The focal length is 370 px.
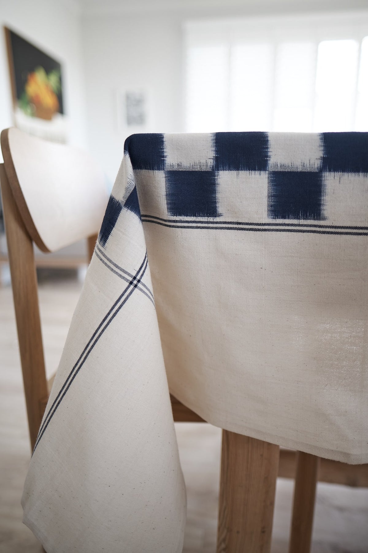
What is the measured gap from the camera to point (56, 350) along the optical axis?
1.74 meters

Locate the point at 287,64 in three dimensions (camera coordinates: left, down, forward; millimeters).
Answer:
(-1057, -2172, 3775)

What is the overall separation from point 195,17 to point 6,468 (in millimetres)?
4321

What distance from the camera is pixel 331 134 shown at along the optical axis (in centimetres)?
33

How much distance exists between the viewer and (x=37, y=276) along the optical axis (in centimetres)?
327

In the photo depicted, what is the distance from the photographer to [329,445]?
405 mm

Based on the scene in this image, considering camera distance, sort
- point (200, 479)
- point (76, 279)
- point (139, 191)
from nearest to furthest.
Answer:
point (139, 191) < point (200, 479) < point (76, 279)

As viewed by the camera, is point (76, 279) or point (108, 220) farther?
point (76, 279)

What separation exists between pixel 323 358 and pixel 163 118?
4.18 meters

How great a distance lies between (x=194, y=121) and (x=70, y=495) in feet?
13.6

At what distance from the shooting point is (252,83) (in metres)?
3.85

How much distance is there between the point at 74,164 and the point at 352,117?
3842mm

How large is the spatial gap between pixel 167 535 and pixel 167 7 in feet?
15.1

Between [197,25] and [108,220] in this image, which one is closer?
[108,220]

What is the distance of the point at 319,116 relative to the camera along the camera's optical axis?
383 centimetres

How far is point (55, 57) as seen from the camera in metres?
3.53

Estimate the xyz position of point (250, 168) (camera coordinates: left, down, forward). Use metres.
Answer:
(-0.06, -0.10, 0.36)

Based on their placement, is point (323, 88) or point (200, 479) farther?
point (323, 88)

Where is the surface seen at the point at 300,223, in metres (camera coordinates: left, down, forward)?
(-0.11, -0.05, 0.36)

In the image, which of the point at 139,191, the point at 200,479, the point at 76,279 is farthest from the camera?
the point at 76,279

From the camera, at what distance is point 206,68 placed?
3891 millimetres

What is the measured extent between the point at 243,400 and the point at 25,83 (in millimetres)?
3463

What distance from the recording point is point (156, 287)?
45cm
